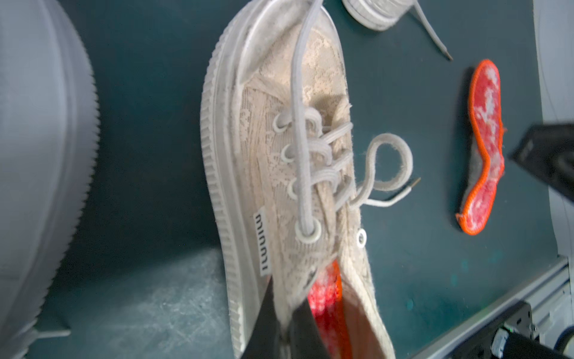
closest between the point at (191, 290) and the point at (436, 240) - The point at (191, 290)
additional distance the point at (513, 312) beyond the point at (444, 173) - 6 cm
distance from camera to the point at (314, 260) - 7 cm
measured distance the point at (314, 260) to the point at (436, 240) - 25 cm
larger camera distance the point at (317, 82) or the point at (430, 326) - The point at (430, 326)
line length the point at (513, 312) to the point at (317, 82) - 47 cm
